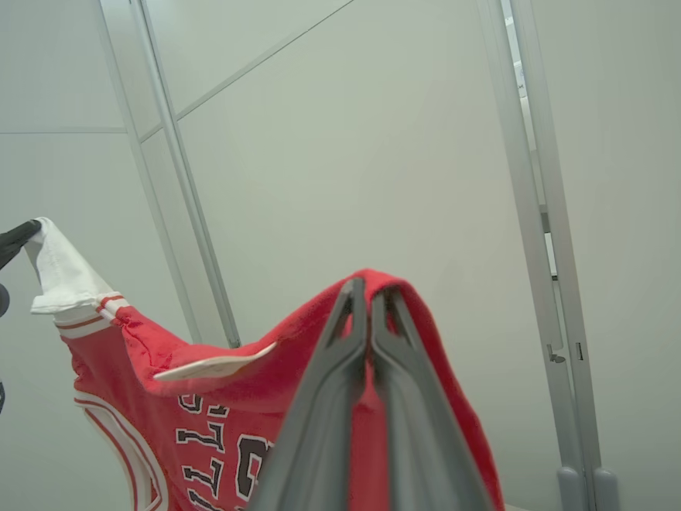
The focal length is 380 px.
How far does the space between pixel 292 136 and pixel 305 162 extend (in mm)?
61

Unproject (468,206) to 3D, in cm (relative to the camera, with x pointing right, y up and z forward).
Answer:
(19.9, 7.6, 58.4)

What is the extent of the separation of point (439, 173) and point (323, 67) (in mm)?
297

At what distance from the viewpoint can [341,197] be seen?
733mm

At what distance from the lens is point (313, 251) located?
813 millimetres

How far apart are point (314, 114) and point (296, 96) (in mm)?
59

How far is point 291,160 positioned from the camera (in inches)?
31.28

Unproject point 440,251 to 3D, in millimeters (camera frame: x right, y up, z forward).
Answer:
(167, 7, 630)

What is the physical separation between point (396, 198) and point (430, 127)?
0.13 metres

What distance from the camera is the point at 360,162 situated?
0.69m

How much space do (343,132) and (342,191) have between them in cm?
10.8

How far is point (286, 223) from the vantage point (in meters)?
0.85

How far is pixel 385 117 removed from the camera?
637 mm

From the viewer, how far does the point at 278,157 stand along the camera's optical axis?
32.12 inches

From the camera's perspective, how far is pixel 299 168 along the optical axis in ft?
2.58

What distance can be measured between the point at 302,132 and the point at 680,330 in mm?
677

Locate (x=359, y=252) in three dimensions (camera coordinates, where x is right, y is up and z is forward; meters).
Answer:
(0.038, 0.007, 0.736)

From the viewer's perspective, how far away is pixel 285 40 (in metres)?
0.73
